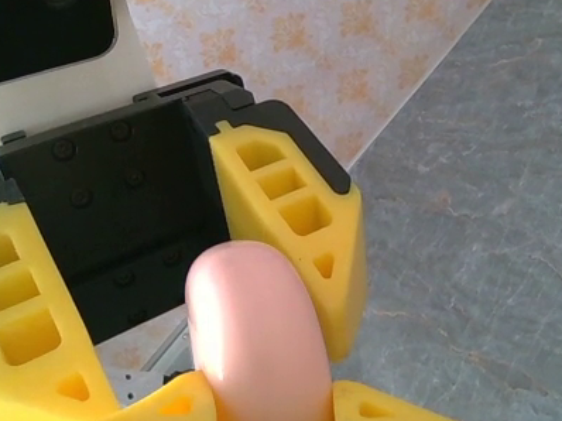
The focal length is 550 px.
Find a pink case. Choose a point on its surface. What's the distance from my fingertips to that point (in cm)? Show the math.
Where the fingertips would meet: pixel (283, 408), depth: about 9.3 cm
Pink case: pixel (254, 318), depth: about 8.6 cm
Forward = object depth - fingertip depth = 8.6 - 9.3 = -0.7 cm
Right of the fingertips: about -0.4 cm
Down from the fingertips: about -1.7 cm
Distance = sqrt(forward^2 + right^2 + down^2) = sqrt((-0.7)^2 + (-0.4)^2 + (-1.7)^2) = 1.9 cm
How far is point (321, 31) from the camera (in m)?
0.73
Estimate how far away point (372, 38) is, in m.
0.76
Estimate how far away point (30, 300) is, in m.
0.11
